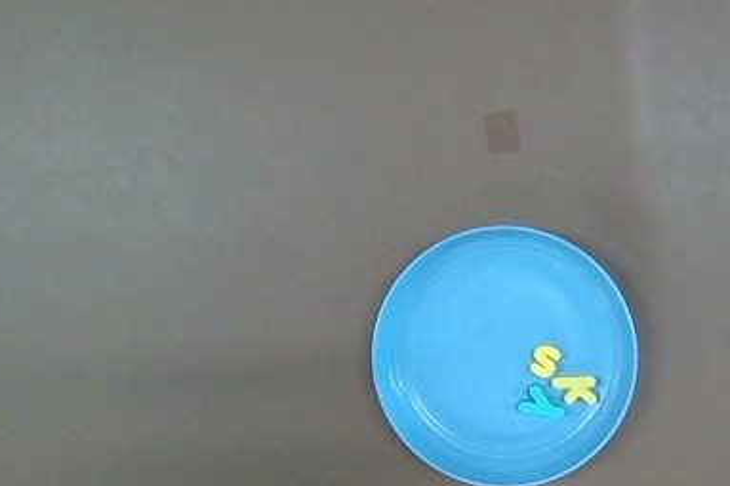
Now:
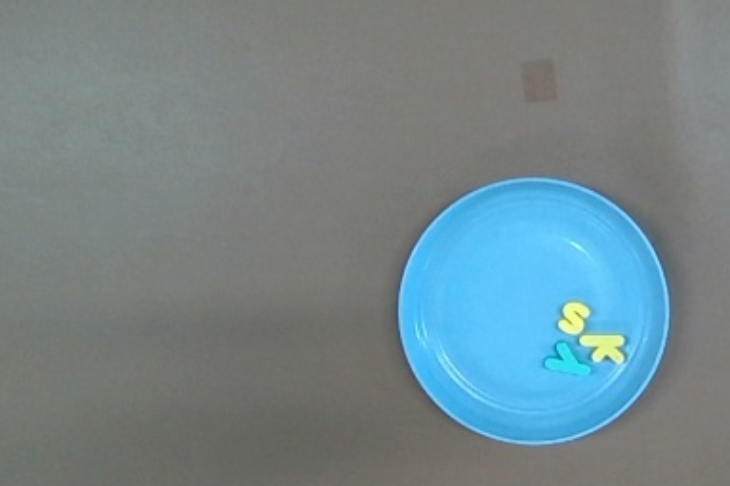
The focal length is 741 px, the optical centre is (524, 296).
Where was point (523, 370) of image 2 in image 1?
[497, 414]
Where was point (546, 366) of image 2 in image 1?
[519, 410]
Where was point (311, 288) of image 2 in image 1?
[287, 341]
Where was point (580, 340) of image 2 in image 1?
[552, 382]
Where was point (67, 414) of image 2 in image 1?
[50, 474]
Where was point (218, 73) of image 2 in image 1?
[191, 135]
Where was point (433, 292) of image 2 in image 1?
[406, 340]
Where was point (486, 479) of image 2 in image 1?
out of view
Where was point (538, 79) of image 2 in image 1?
[501, 129]
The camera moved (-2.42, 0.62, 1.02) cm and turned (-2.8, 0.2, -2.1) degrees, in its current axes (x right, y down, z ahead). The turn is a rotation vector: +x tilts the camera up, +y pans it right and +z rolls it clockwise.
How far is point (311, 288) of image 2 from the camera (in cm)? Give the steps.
Match in image 1: (287, 341)
Lens distortion: small
Without the rotation = (287, 341) rotated by (2.8, -0.2, 2.1) degrees = (284, 296)
Shift in x = 284 − 311 = -27 px
Pixels from centre = 284 − 524 = -240 px
Depth = (focal length × move right − pixels from centre × move ahead) / shift = (741 × (-2.42) − (-240) × 1.02) / (-27) = (-1793.22 − (-244.8)) / (-27) = -1548.42 / (-27) = 57.3 cm
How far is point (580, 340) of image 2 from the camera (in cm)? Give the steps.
Match in image 1: (552, 382)
Lens distortion: small
Without the rotation = (552, 382) rotated by (2.8, -0.2, 2.1) degrees = (547, 346)
Shift in x = 547 − 580 = -33 px
Pixels from centre = 547 − 524 = 23 px
Depth = (focal length × move right − pixels from centre × move ahead) / shift = (741 × (-2.42) − 23 × 1.02) / (-33) = (-1793.22 − 23.46) / (-33) = -1816.68 / (-33) = 55.1 cm
